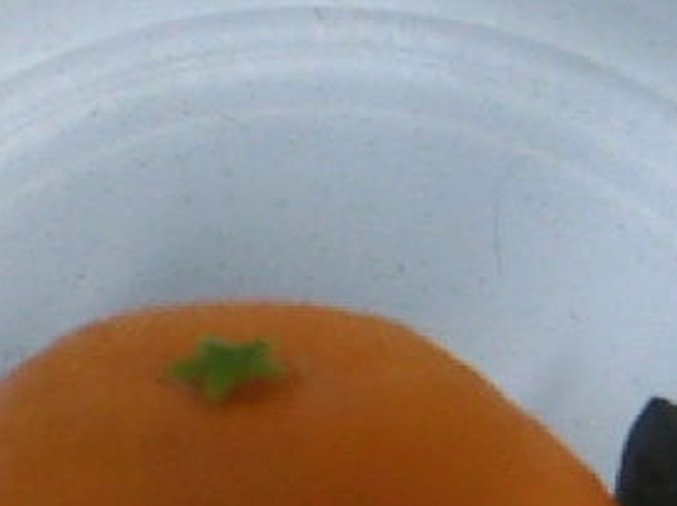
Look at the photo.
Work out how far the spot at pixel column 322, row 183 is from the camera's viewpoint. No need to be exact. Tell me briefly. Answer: The spot at pixel column 322, row 183 sits about 19cm away.
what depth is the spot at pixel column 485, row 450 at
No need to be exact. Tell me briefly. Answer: Roughly 9cm from the viewpoint.
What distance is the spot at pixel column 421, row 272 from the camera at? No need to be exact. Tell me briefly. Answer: Looks like 19cm.
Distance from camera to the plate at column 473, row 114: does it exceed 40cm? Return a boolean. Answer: False
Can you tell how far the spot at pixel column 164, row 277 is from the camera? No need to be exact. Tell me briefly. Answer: The spot at pixel column 164, row 277 sits about 18cm away.
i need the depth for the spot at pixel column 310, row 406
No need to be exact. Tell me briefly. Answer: Roughly 9cm.
